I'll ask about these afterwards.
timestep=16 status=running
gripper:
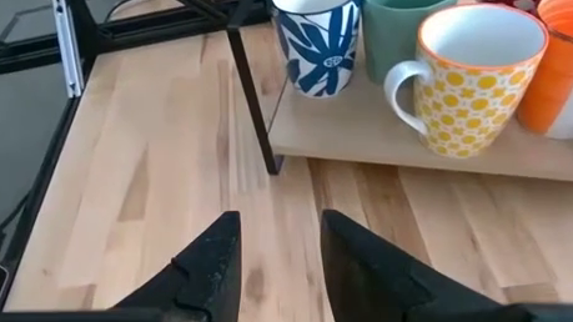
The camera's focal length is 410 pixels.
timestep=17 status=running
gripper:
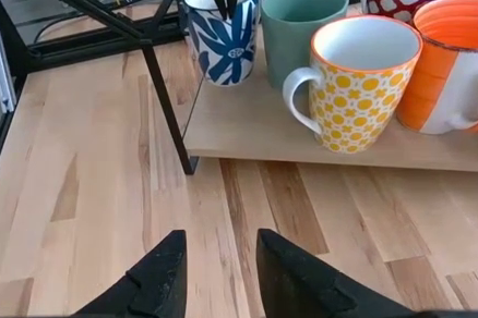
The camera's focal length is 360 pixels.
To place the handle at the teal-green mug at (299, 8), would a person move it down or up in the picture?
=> up
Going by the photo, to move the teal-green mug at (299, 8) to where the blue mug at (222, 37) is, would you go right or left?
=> left
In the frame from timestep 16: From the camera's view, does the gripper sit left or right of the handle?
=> left
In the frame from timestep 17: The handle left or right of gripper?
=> right
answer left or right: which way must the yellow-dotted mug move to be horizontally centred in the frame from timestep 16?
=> left
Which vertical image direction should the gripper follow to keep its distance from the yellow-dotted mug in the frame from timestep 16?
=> down
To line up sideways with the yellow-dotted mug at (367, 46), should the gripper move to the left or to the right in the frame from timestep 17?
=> right
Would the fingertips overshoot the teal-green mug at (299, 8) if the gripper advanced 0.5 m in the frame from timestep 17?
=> yes
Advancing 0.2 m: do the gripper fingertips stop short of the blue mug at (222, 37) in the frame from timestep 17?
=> yes
